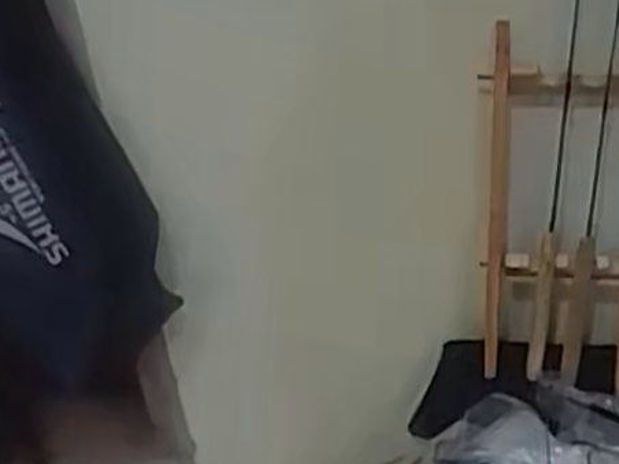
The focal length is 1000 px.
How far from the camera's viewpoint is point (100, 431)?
4.284 feet

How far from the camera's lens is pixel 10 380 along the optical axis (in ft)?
4.237

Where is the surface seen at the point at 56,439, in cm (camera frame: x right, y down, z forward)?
(-32.0, 26.9, 133.5)

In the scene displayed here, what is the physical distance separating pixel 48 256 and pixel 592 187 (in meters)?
0.569

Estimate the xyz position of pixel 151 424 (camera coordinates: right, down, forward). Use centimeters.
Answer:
(-19.3, 24.1, 127.4)

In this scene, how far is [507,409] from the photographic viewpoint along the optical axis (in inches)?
37.22

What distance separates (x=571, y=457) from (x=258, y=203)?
497mm

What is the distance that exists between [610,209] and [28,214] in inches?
23.85

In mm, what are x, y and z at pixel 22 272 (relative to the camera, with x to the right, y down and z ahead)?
(-304, 46, 1139)

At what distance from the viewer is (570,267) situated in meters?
0.996

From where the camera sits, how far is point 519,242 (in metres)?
0.965

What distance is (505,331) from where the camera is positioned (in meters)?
1.118

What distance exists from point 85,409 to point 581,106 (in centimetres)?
72.3

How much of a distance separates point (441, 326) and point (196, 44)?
73.4 centimetres

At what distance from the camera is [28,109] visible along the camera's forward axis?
0.978 meters

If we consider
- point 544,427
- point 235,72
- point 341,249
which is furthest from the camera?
point 544,427

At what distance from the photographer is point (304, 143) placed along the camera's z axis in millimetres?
454

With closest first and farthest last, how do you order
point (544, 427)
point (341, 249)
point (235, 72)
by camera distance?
point (235, 72) → point (341, 249) → point (544, 427)

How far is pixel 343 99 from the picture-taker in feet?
1.285

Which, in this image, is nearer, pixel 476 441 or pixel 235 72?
pixel 235 72

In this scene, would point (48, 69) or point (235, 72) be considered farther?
point (48, 69)

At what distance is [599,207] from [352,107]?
30.13 inches
